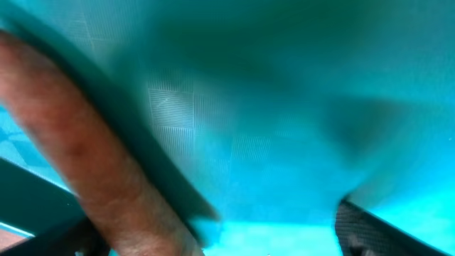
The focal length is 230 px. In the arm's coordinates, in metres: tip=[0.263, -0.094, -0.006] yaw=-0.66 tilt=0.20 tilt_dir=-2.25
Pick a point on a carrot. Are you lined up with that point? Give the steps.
Carrot: pixel (133, 217)
Where the gripper would land: (225, 206)
Offset right in the image ≈ -0.030 m
Offset up in the image ≈ 0.016 m (as if seen from straight overhead; perspective puts the point's pixel below the landing spot)
Image right, in the arm's axes = (cos(yaw), sin(yaw)) = (cos(-0.66), sin(-0.66)) = (0.790, -0.613)
Image up, in the arm's axes = (-sin(yaw), cos(yaw)) = (0.613, 0.790)
Move = offset right × image right + offset up × image up = -0.030 × (0.790, -0.613) + 0.016 × (0.613, 0.790) = (-0.014, 0.031) m
Target = tip + move = (0.263, -0.094) + (-0.014, 0.031) = (0.249, -0.063) m
Distance to move = √((-0.014)² + 0.031²) = 0.034 m
Lined up (within 0.02 m)? 0.034 ≥ 0.02, so no
